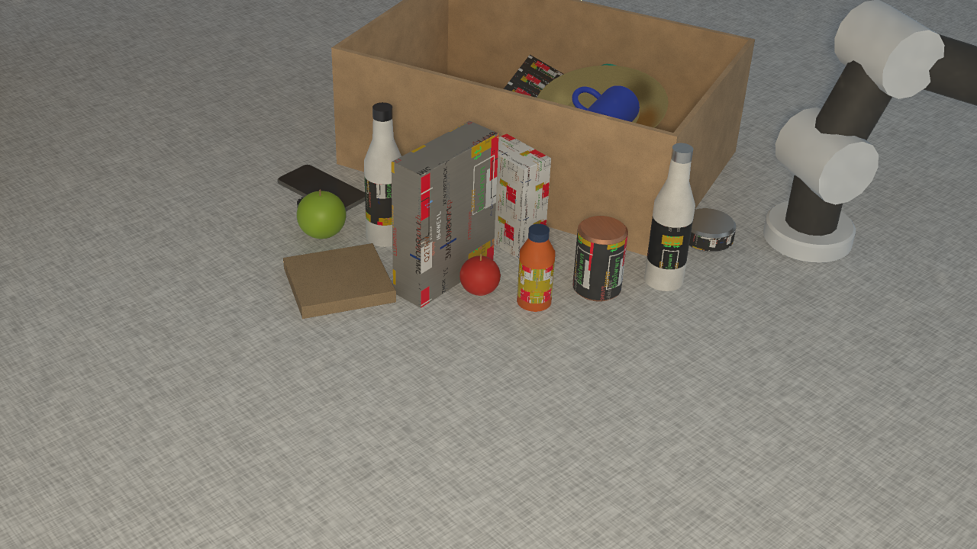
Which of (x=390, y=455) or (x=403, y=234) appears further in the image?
(x=403, y=234)

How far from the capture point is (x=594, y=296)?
1.79 m

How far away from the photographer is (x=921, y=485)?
1.51 meters

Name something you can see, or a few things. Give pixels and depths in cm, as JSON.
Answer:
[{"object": "box", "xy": [443, 210], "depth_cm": 171.5}, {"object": "bottle", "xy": [672, 224], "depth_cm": 175.9}]

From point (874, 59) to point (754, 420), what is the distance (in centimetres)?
56.8

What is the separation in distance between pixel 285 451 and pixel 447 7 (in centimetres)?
108.9

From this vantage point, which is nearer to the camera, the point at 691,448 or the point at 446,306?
the point at 691,448

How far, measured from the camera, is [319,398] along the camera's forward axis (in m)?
1.60

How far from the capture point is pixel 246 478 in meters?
1.48

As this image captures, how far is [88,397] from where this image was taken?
1.59 metres

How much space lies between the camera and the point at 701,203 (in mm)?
2038

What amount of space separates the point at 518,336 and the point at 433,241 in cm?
18.4

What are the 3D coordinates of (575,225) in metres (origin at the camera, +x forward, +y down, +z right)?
(1.936, -0.079, 0.141)

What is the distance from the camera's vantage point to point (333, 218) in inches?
73.73

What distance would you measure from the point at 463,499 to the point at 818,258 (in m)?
0.76

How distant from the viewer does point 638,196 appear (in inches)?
72.96

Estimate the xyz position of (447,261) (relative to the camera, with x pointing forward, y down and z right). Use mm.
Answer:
(1776, -20, -60)

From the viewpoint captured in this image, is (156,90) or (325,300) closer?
(325,300)
